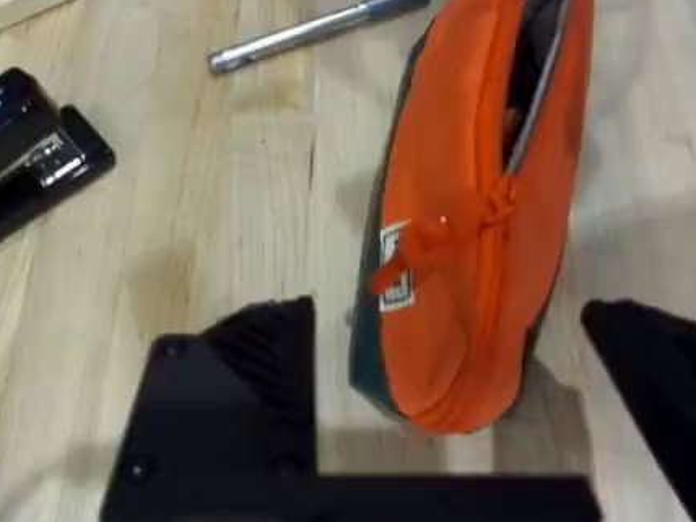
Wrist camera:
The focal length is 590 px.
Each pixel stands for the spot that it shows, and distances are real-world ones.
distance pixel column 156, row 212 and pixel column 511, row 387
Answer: 19.0 cm
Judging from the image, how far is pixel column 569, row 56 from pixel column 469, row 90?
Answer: 5.0 cm
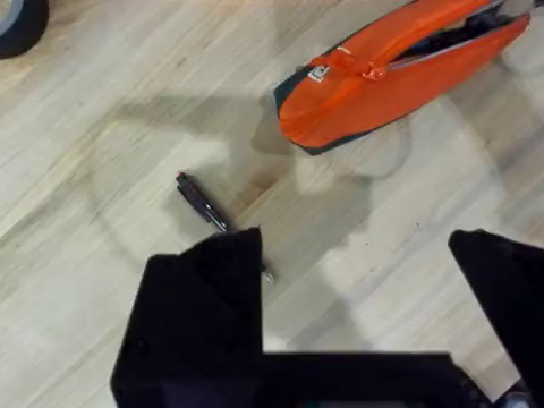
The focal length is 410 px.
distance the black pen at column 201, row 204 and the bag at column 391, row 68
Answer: 20.7 cm
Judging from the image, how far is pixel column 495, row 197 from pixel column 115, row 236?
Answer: 40.0 cm
